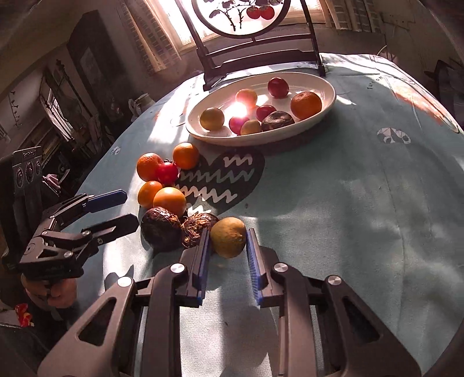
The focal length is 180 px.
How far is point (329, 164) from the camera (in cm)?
16.9
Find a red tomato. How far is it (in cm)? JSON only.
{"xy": [166, 170], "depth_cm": 23.8}
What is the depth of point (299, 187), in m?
0.168
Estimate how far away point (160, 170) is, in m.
0.241
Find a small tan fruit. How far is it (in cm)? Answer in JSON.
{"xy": [228, 235], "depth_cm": 11.2}
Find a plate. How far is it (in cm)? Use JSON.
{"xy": [223, 98], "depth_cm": 35.1}
